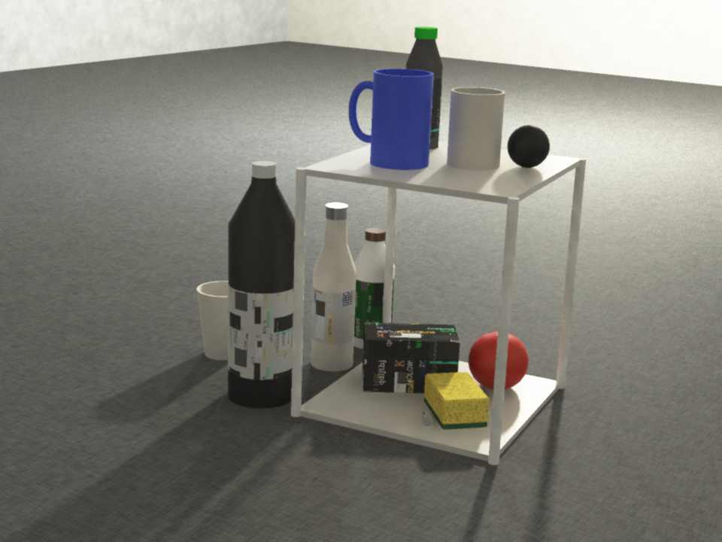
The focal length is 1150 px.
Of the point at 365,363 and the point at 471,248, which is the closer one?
the point at 365,363

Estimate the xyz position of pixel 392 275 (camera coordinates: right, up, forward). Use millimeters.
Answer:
(45, -6, 1663)

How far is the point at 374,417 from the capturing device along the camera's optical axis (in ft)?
4.762

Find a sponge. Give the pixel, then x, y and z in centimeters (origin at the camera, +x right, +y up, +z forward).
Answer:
(456, 400), at (11.7, -15.9, 141.5)

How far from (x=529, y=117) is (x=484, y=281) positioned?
1.898 m

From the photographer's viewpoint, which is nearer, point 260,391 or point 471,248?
point 260,391

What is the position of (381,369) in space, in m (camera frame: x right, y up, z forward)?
(0.027, -0.129, 1.519)

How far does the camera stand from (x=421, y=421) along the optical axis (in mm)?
1446

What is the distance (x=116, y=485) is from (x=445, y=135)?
234.7cm

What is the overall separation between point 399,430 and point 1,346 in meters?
0.621

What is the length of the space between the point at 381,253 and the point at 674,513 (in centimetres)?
59.5

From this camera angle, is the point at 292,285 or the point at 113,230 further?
the point at 113,230

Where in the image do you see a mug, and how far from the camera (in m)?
[475, 128], 1.389 m

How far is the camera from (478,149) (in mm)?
1396

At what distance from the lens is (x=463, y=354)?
1.696 meters

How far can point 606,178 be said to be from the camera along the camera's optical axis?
2.940 metres

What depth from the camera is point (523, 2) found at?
5.234 m

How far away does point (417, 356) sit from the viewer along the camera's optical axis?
4.971 ft

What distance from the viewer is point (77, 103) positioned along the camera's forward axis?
378.1 centimetres
